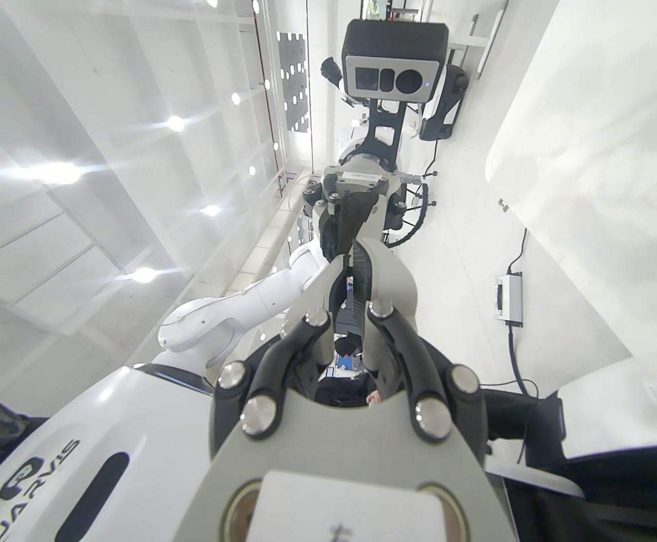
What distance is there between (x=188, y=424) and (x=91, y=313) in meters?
4.81

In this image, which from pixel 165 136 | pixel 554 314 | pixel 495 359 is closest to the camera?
pixel 554 314

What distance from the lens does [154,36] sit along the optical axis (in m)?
3.43

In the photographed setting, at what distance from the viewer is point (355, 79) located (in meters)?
0.16

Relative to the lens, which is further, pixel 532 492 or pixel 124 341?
pixel 124 341

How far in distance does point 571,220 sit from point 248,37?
23.531ft

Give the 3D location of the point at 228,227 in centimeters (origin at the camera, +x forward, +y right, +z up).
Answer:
(539.5, -283.8, 61.5)

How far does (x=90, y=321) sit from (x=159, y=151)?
283.1cm

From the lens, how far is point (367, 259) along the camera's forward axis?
112mm

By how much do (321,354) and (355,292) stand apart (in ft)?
0.13

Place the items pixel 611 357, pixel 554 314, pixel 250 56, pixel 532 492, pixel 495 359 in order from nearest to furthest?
pixel 532 492 → pixel 611 357 → pixel 554 314 → pixel 495 359 → pixel 250 56

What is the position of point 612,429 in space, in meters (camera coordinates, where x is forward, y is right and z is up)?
(0.438, 0.511, -0.341)

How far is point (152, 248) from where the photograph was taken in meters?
4.04

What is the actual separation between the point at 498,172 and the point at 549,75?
13.5 cm

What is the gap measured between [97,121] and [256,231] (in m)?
3.50

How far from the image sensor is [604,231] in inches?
8.50

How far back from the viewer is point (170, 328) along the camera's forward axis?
0.44 metres

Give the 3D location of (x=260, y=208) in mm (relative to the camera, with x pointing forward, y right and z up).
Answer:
(6261, -2414, 1248)

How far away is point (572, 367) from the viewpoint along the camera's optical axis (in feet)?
2.88

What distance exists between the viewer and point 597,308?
0.21m

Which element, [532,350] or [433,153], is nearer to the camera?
[532,350]

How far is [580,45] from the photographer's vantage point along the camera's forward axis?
0.884ft

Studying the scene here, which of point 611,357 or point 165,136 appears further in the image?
point 165,136
